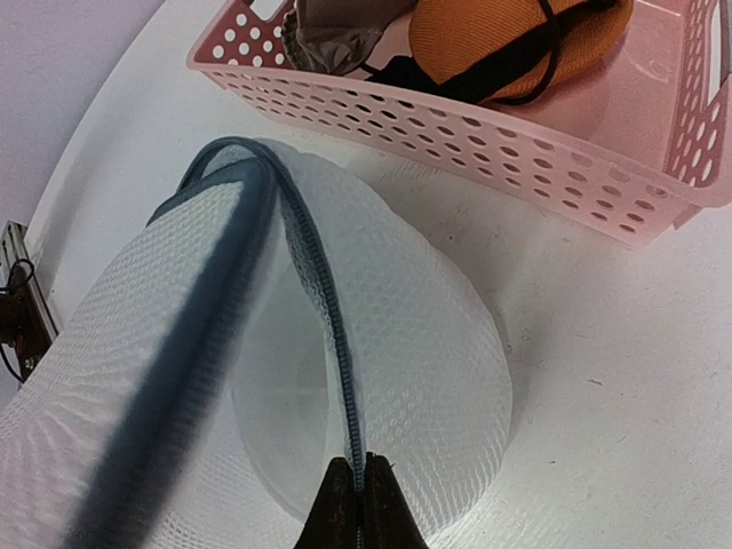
Input: Please report the distance between the lens and the orange bra located at (x=503, y=34).
1) 160 millimetres
2) 581 millimetres
3) 84 millimetres
4) 305 millimetres
Output: 1
Input: farther from camera: the spot at pixel (x=215, y=42) than the spot at pixel (x=609, y=88)?
1) Yes
2) No
Output: 1
Input: In this picture, how far from the camera is the spot at pixel (x=403, y=23)?
1) 247 millimetres
2) 115 millimetres
Output: 1
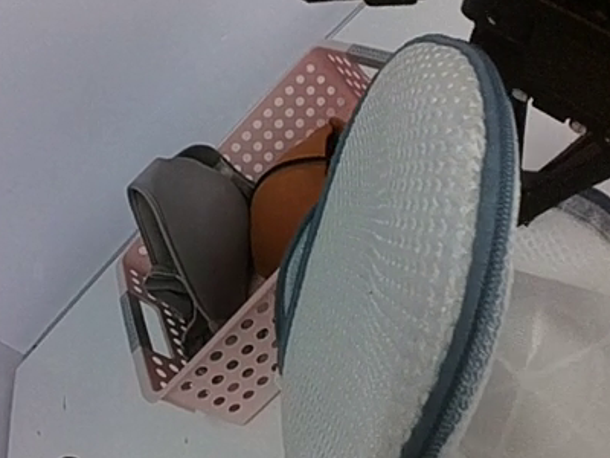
Input: Please report the distance between the lens and the grey cloth located at (x=194, y=229).
1) 380 millimetres
2) 771 millimetres
Output: 1
Input: farther from camera: the spot at pixel (x=93, y=183) than the spot at pixel (x=209, y=345)?
1) No
2) Yes
Output: 2
Input: In this picture, how far from the camera is the spot at pixel (x=229, y=121)?
1) 731 millimetres
2) 1047 millimetres
Output: 1
